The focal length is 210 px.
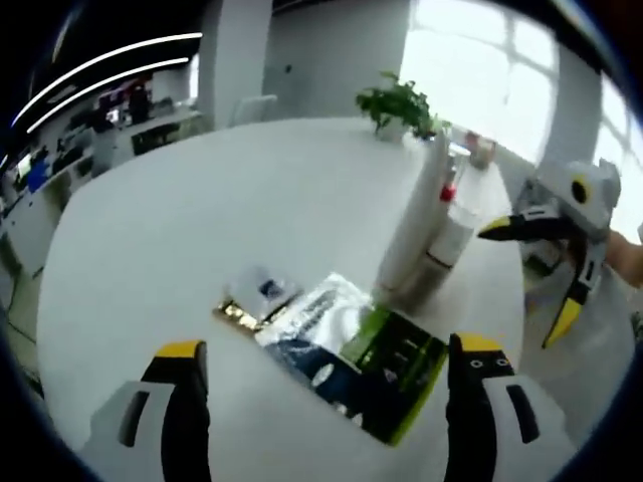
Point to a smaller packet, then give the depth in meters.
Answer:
[257, 292], 0.215 meters

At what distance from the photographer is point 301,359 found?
0.163 meters

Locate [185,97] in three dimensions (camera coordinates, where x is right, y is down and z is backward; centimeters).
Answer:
(-258.1, -260.8, -260.5)

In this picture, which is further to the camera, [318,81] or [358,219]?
[318,81]

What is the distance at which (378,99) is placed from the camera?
78.6 centimetres

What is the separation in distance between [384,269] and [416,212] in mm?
69

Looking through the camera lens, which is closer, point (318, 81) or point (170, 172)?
point (170, 172)

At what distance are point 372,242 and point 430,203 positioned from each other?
17.0cm

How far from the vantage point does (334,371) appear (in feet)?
0.518

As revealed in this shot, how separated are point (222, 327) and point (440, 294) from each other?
0.253 metres

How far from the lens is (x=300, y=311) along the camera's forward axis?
0.204 m

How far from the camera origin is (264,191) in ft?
1.258

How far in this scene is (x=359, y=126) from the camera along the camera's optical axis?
3.737ft

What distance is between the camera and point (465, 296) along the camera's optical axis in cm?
23.7

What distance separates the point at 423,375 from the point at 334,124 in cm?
120.1

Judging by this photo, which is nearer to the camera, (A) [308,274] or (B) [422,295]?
(B) [422,295]

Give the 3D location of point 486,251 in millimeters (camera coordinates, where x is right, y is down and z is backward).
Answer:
(304, 21, -321)

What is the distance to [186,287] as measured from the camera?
20.3cm
